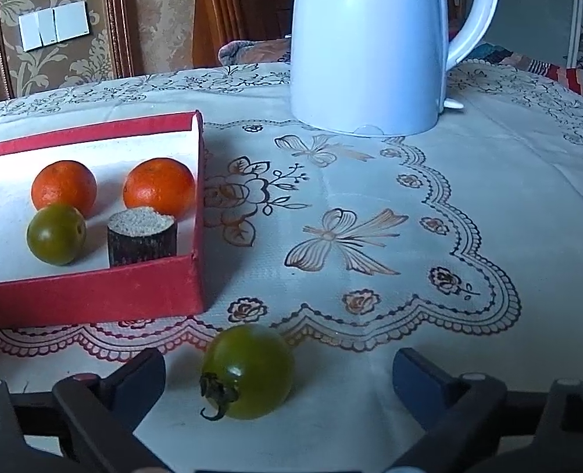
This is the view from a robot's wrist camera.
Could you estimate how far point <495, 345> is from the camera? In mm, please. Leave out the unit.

169

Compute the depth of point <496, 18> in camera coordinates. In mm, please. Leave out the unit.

2929

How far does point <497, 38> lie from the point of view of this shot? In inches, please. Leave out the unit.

118.1

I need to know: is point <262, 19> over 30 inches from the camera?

yes

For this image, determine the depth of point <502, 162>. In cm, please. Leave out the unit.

32.4

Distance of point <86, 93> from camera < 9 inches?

no

